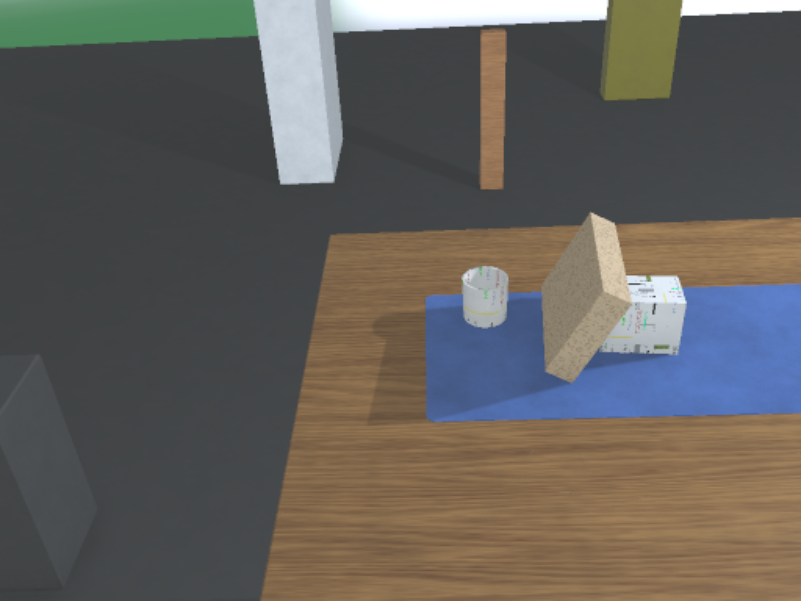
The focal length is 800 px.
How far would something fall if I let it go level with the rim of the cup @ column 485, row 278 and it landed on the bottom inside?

About 5.1 cm.

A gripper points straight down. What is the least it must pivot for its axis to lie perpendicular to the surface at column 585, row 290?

About 63°.

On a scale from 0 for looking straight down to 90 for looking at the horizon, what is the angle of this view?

About 57°.

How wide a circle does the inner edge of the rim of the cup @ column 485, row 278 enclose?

About 4.9 cm.

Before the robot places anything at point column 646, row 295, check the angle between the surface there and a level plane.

About 1°.

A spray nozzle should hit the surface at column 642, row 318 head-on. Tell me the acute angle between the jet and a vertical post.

About 90°.

